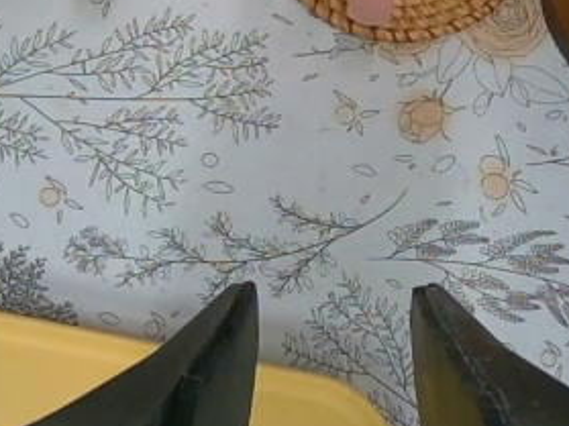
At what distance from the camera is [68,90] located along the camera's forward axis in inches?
12.45

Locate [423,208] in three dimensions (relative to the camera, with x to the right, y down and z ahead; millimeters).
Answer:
(53, -2, 301)

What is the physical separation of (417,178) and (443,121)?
2.5 centimetres

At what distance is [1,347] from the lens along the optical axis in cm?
29.5

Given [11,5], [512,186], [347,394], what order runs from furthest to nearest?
[11,5] → [512,186] → [347,394]

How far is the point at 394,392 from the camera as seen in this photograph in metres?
0.289

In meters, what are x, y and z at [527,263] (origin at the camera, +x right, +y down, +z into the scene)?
(0.091, 0.019, 0.295)

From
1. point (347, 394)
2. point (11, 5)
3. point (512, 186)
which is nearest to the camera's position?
point (347, 394)

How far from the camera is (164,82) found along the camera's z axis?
31.5cm

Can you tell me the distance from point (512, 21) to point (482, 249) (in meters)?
0.094

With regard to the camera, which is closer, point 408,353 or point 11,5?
point 408,353

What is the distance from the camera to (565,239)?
29.6 cm

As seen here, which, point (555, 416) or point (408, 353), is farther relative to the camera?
point (408, 353)

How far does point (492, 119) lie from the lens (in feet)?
1.005

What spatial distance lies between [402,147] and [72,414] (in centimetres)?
23.3

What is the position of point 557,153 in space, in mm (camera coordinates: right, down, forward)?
(106, -23, 303)

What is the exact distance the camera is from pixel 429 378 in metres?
0.120

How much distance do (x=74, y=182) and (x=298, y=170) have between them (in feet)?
0.280

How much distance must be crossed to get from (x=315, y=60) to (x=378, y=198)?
0.061m

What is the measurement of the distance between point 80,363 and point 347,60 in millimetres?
152

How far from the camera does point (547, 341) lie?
290 millimetres

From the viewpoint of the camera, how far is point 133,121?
313mm

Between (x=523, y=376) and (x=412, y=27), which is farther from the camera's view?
(x=412, y=27)
